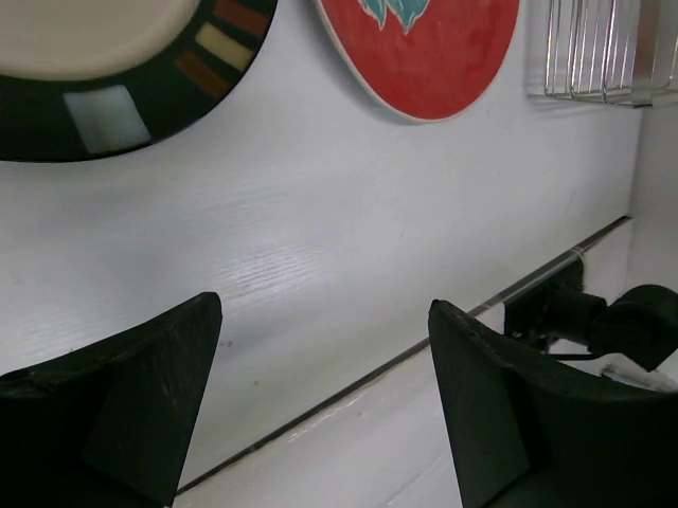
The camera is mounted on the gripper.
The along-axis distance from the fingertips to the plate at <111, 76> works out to 93 mm.
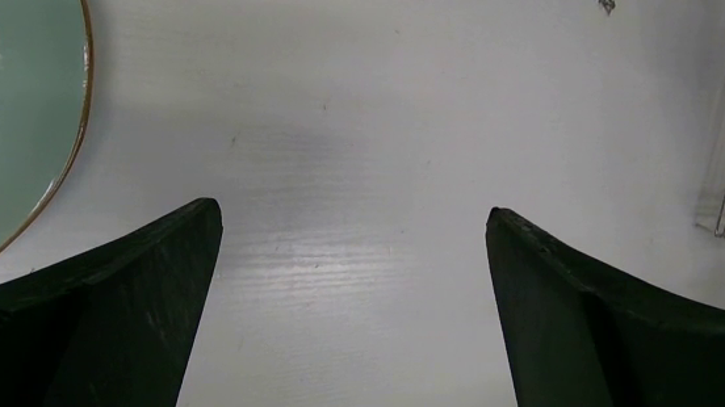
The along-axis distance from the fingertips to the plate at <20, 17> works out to 75 mm.
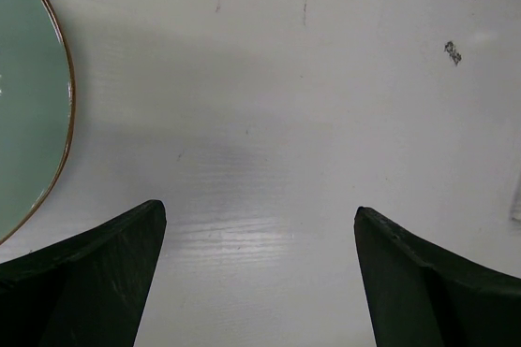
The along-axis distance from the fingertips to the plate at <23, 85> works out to 62 mm.
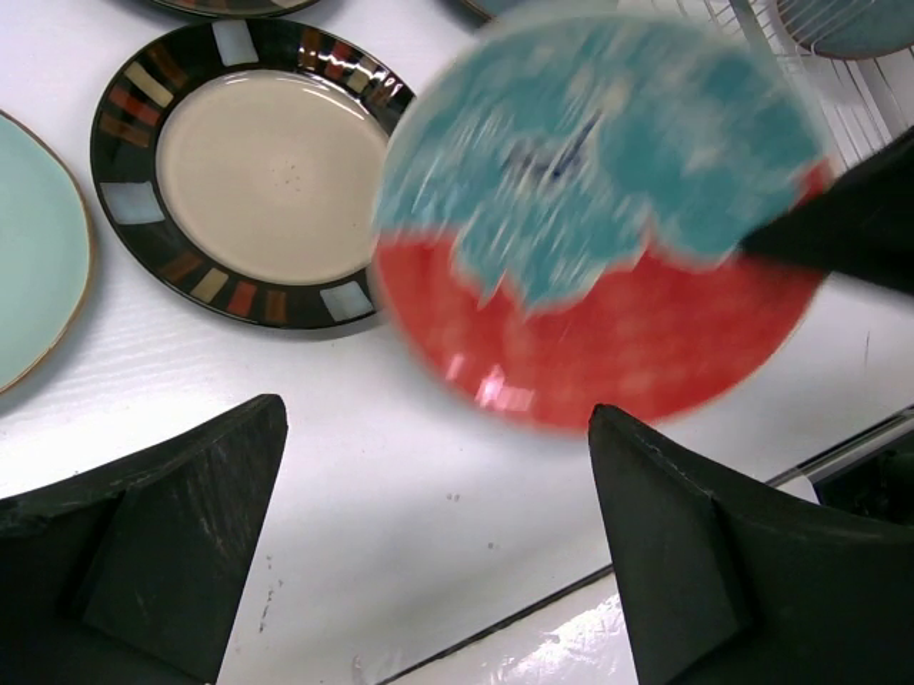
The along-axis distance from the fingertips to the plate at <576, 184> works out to 143 mm.
